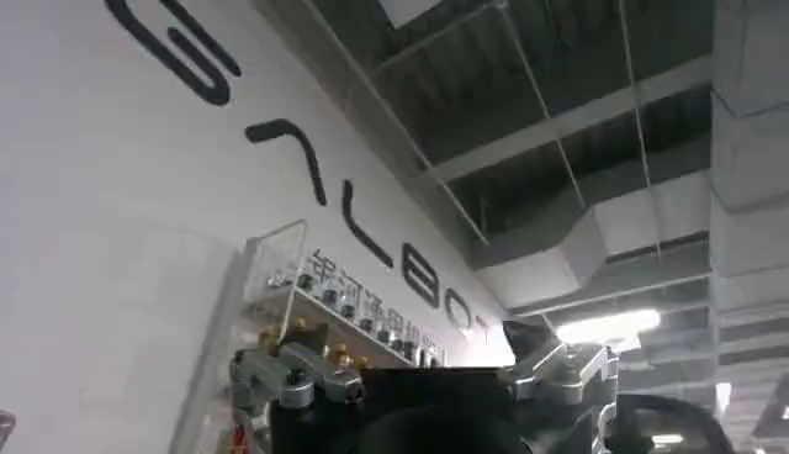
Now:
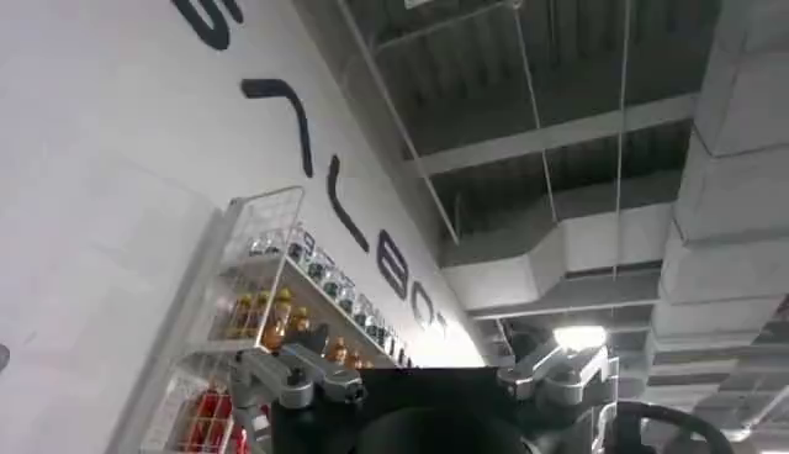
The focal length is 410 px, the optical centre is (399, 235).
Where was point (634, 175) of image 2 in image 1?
[663, 148]
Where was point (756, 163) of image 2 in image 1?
out of view
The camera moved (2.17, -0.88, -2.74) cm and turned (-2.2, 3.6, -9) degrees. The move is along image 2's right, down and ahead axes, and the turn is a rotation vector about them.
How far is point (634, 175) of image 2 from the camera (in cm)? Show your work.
Same point in image 1: (663, 148)
Lens distortion: small
With the camera's turn undone = (663, 148) rotated by (2.2, -3.6, 9) degrees = (641, 174)
Parallax in x = 641 - 634 = 7 px, too small to triangulate
Estimated depth ≈ 363.4 cm
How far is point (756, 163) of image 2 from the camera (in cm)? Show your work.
Same point in image 1: out of view, so can't triangulate
Estimated depth ≈ 245.1 cm
